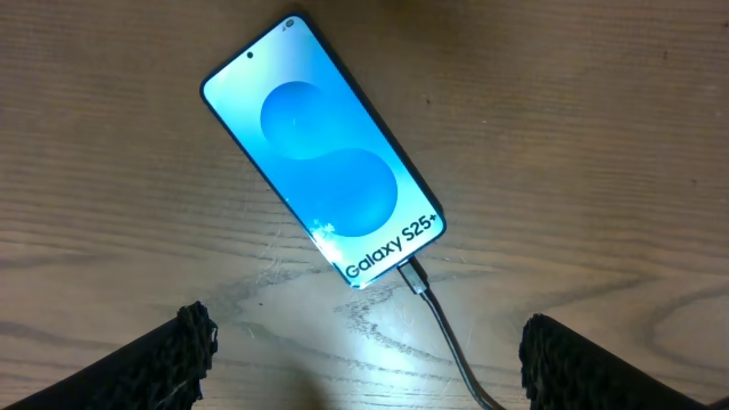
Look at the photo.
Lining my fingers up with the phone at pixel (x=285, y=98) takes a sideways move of 4.7 centimeters left.
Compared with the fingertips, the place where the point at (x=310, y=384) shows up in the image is lower.
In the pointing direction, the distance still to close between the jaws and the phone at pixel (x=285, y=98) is 14.6 centimeters.
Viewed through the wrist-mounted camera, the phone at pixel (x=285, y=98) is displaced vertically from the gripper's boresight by 3.4 centimeters up.
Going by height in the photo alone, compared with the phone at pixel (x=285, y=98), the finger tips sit lower.
